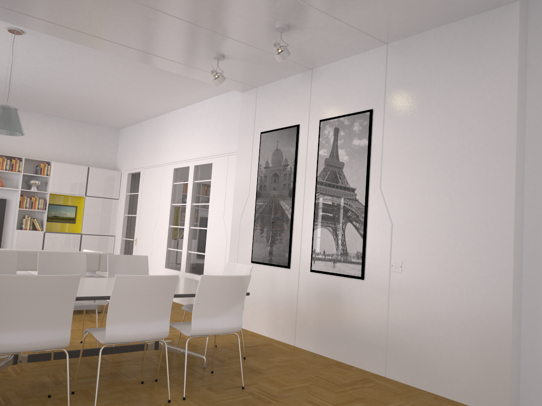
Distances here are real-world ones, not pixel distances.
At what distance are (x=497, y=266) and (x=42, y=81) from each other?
721 cm

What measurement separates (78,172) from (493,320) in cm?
882

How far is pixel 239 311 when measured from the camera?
12.6 feet

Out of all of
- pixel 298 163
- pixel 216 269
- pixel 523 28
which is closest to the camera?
pixel 523 28

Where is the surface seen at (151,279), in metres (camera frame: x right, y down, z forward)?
(-0.83, 0.60, 3.27)

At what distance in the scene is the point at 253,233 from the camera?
630 cm

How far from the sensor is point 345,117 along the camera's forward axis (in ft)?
17.1

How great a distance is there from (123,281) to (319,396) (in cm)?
183

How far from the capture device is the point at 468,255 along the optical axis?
395 cm

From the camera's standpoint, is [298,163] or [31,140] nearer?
[298,163]

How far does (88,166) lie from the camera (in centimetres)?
1062

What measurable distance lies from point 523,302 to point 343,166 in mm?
2199

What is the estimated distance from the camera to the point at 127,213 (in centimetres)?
1038

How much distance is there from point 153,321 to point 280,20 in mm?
2976

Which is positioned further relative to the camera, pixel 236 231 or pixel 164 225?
pixel 164 225

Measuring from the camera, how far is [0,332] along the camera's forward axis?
2772 millimetres

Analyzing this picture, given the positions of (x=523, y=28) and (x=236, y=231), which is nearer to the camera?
(x=523, y=28)

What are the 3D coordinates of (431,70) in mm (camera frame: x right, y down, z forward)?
(1513, -1160, 4435)

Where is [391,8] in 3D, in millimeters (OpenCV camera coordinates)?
(1061, -1628, 4136)

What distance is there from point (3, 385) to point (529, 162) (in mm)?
4447

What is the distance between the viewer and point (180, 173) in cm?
859

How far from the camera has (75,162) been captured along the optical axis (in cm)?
1045

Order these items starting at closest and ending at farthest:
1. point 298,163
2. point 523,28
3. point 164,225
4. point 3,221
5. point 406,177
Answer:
point 523,28, point 406,177, point 298,163, point 164,225, point 3,221
